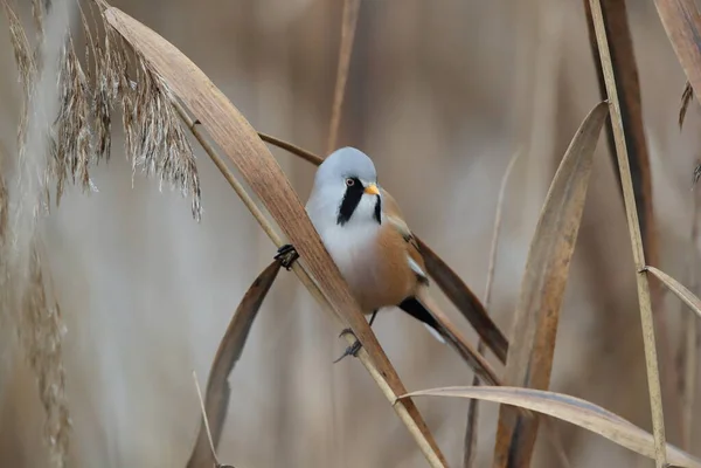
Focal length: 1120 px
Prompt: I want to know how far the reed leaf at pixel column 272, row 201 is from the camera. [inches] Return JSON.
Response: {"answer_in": 17.4}

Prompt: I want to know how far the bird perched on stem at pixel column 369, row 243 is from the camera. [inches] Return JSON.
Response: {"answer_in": 22.1}

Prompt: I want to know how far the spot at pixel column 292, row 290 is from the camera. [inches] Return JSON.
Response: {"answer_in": 29.2}

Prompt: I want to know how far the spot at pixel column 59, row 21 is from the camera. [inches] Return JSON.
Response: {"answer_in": 18.1}

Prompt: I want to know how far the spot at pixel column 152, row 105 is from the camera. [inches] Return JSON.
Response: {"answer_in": 18.0}

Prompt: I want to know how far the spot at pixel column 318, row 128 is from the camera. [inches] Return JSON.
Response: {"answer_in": 29.1}

